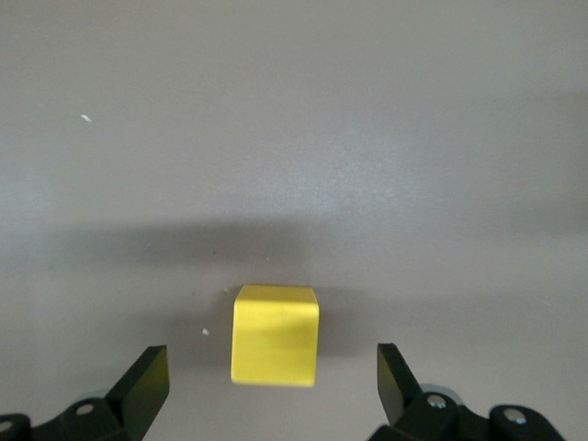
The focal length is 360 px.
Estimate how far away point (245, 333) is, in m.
0.21
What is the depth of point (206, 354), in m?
0.25
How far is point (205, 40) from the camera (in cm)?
24.2
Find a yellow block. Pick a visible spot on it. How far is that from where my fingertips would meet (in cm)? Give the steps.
Where the fingertips would meet: pixel (272, 351), depth ≈ 16.4 cm
Yellow block: pixel (277, 317), depth ≈ 20.9 cm
Ahead = object depth - fingertip depth = 20.9 - 16.4 = 4.5 cm
Right of the fingertips ≈ -0.1 cm
Down from the fingertips ≈ -0.4 cm
Straight-line distance = √(ahead² + right² + down²) = √(4.5² + (-0.1)² + (-0.4)²) = 4.5 cm
